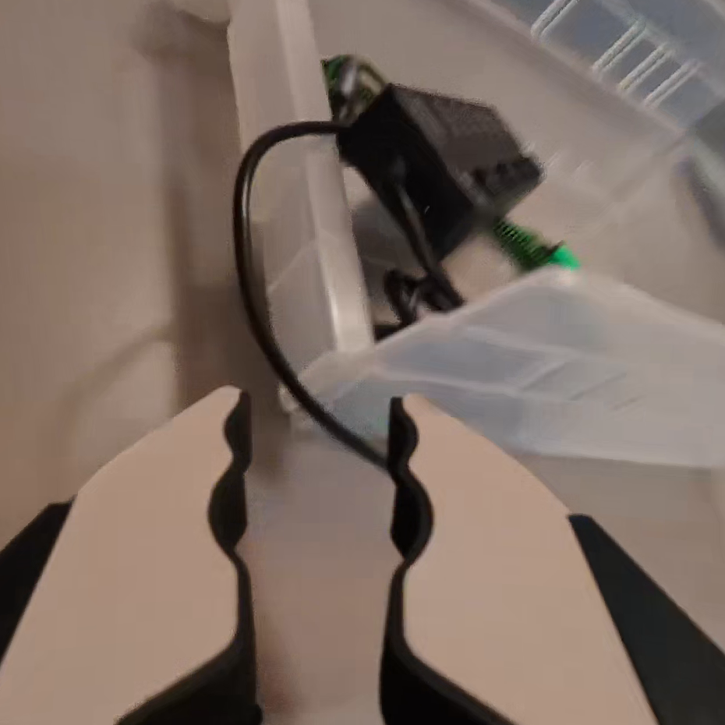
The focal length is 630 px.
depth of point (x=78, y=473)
about 150 millimetres
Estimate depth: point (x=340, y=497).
about 194 millimetres
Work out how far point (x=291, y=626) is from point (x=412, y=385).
about 73 millimetres
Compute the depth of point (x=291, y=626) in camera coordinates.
about 163 millimetres
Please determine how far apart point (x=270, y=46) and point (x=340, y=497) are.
about 140 millimetres
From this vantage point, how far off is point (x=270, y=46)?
about 202 millimetres
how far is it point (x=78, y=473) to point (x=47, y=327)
about 41 millimetres
